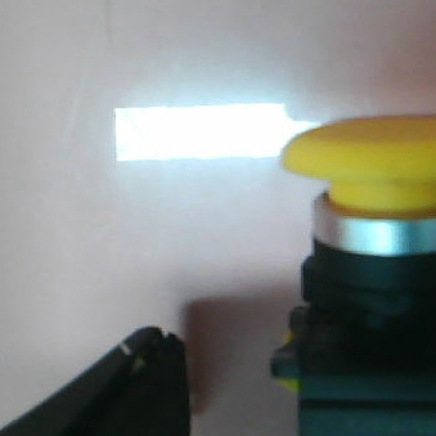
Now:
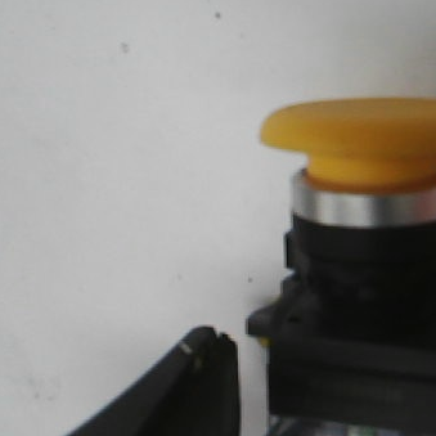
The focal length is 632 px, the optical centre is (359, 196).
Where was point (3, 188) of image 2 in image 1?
out of view
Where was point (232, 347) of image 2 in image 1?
on the gripper
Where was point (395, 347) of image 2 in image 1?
moved
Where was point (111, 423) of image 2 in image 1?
on the gripper
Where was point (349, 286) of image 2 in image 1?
moved
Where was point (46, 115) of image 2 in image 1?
out of view
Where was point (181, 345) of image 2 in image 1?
on the gripper
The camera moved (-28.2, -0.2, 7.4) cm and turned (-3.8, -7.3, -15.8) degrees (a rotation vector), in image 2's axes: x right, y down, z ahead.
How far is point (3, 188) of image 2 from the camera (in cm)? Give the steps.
Match in image 1: out of view, so can't triangulate
Depth ≈ 14.5 cm
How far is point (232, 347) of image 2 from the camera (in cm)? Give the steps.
Match in image 1: it moves with the camera, so can't triangulate
Depth ≈ 12.1 cm
